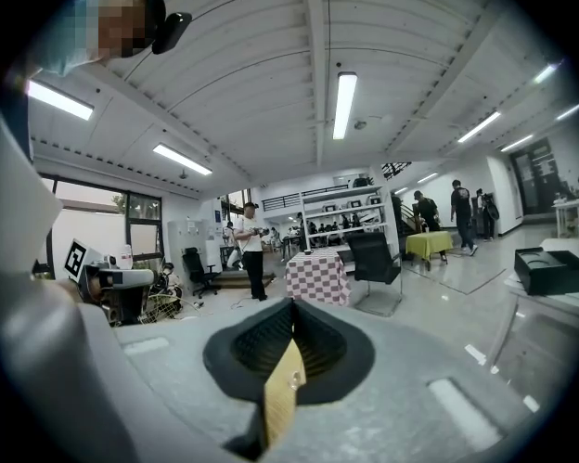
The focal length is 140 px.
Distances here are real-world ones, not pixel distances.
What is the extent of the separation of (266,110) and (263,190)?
4299 mm

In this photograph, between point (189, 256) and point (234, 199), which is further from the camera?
point (234, 199)

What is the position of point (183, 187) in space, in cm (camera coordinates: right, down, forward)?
(-334.8, -136.8, 371.0)

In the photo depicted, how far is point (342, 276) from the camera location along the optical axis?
1468 millimetres

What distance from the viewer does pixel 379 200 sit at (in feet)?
9.69

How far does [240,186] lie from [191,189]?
1774 millimetres

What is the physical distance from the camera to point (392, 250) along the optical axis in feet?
9.49

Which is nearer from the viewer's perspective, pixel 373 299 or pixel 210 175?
pixel 373 299

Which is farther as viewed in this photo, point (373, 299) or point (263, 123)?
point (263, 123)

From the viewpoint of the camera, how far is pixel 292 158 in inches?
131.71

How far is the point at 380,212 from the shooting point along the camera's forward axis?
3243mm

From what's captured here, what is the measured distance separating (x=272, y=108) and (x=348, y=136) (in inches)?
71.32

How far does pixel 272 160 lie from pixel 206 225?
300.0 centimetres

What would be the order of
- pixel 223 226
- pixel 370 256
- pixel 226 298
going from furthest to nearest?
pixel 223 226 → pixel 226 298 → pixel 370 256

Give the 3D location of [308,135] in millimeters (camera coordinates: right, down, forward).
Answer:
(387, -1944, 2521)

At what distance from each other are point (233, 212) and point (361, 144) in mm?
5316

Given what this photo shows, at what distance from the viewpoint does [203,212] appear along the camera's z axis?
15.579 feet

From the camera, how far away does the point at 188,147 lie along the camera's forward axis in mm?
2124

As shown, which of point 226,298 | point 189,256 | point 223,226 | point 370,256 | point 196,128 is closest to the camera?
point 370,256

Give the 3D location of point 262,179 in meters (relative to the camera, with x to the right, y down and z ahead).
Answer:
(-0.807, -1.533, 3.960)

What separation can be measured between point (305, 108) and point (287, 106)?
0.30 meters

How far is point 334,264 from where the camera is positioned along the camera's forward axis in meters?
1.53

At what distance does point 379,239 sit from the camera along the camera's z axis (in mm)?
1337
